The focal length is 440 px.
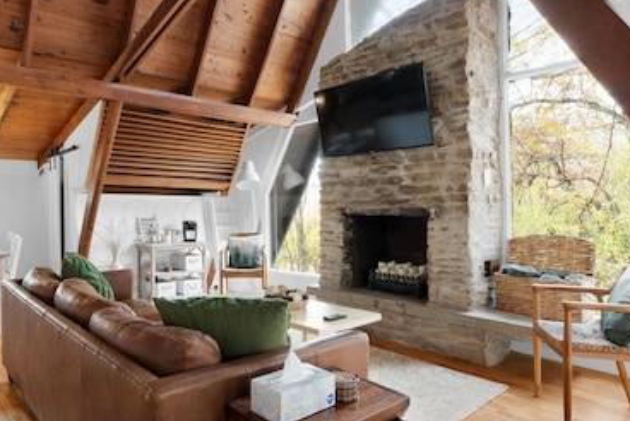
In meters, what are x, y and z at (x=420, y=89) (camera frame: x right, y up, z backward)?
(0.82, 1.01, -3.90)

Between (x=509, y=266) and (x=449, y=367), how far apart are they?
959 mm

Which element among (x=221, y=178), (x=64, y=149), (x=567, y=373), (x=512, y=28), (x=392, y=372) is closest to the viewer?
(x=567, y=373)

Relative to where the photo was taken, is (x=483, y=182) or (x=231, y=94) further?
(x=231, y=94)

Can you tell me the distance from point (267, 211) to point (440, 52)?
305cm

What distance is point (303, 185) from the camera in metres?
5.71

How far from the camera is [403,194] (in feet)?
13.6

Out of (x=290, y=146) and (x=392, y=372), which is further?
(x=290, y=146)

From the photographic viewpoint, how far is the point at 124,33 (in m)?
3.98

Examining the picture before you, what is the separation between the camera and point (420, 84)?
12.8 ft

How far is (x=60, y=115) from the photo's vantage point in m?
4.66

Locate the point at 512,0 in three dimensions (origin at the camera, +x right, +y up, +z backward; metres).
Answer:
(1.58, 1.76, -4.09)

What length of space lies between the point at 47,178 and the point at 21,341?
369cm

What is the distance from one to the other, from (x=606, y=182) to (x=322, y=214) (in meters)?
2.26

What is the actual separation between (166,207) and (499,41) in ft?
13.4

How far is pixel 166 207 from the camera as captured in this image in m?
5.64

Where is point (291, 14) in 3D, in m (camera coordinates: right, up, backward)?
(-0.31, 2.22, -5.02)

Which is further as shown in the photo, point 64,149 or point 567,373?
point 64,149

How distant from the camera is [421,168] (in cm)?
402

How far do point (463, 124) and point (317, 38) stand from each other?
2.39 meters

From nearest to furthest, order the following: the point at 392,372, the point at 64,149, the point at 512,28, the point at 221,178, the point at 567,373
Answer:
the point at 567,373, the point at 392,372, the point at 512,28, the point at 64,149, the point at 221,178

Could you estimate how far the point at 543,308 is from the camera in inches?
139

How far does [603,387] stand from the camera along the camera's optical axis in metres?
3.30
